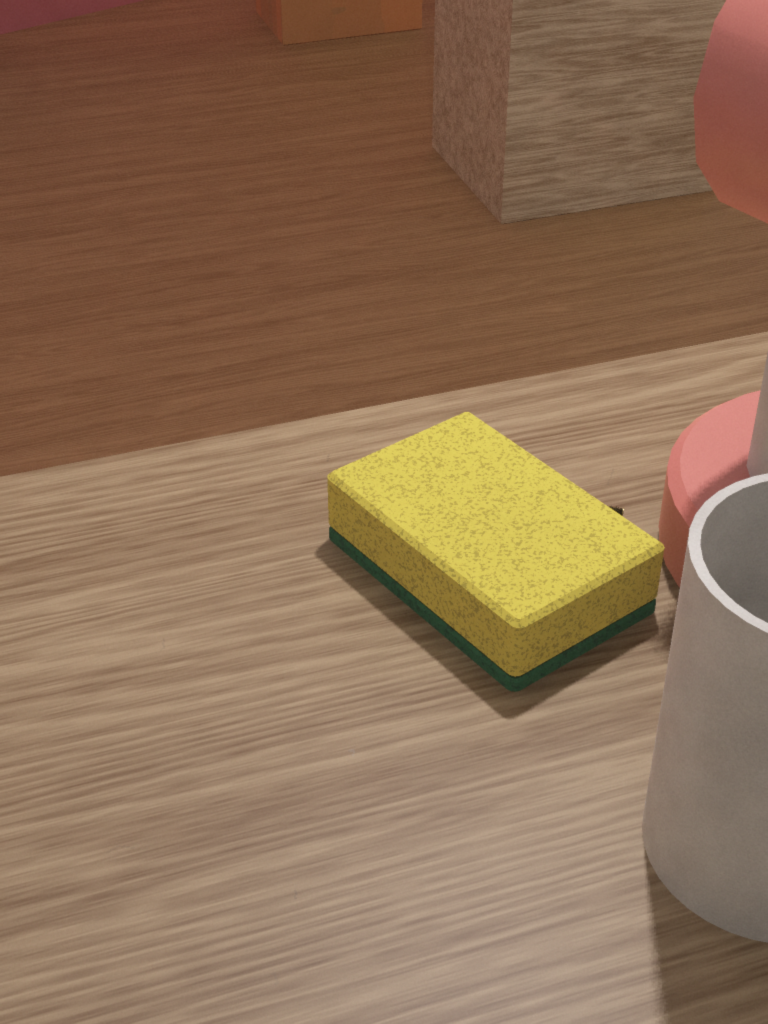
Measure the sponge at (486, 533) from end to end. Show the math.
Physical size ≈ 10.7 cm
Edge pixels: (384, 448), (609, 637)
Size in pixels = sqrt((609 - 384)^2 + (637 - 448)^2) = 294 px
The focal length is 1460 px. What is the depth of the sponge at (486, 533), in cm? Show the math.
Distance from the camera = focal length * physical size / size in pixels = 1460 * 10.7 / 294 = 53.1 cm
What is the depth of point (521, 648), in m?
0.462
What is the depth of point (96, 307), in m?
2.261
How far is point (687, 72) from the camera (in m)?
2.422
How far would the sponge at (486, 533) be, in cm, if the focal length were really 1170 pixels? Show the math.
Distance from the camera = focal length * physical size / size in pixels = 1170 * 10.7 / 294 = 42.6 cm
